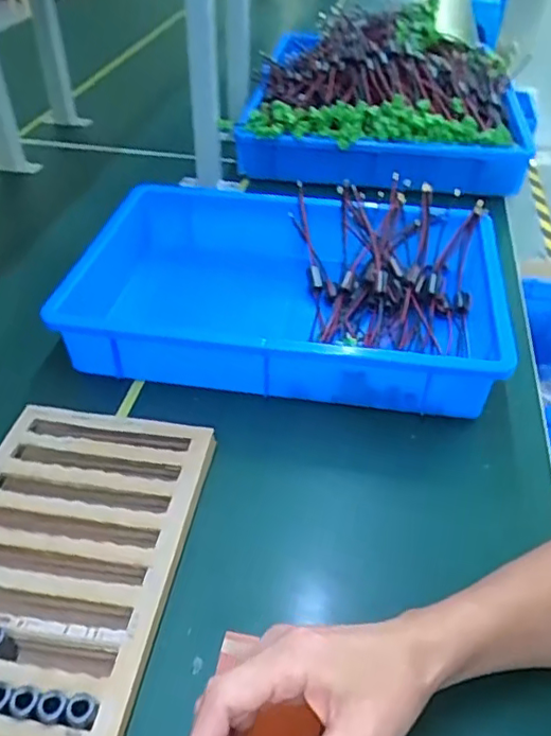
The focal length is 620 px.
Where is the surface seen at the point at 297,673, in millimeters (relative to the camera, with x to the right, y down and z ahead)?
(11, 153, 306)

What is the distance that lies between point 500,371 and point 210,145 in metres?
0.561

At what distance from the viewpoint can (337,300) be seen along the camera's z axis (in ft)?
2.233

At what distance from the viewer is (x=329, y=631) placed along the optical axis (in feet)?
1.076

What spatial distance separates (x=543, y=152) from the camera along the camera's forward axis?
241.9cm

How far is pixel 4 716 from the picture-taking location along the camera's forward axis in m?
0.361

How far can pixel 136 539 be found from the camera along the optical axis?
0.460 m

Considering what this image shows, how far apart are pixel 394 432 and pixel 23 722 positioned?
1.206 feet

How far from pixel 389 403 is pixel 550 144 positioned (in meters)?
2.259

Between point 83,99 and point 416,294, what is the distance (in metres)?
0.655

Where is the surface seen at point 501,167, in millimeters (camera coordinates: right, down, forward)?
(311, -275, 853)

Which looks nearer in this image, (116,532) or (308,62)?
(116,532)

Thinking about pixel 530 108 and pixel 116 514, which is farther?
pixel 530 108

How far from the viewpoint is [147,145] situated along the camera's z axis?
0.982 m

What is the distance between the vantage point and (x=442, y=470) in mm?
548

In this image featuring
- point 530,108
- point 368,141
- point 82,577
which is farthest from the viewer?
point 530,108

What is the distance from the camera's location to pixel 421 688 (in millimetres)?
330

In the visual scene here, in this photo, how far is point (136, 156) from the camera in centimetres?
96.1

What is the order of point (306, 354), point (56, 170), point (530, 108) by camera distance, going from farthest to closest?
point (530, 108) > point (56, 170) > point (306, 354)

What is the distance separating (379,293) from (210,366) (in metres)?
0.211

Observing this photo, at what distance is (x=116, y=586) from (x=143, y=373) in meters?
0.227

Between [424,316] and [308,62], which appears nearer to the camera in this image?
[424,316]

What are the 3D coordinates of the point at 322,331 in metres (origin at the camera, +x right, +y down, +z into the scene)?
(0.051, -0.040, 0.671)
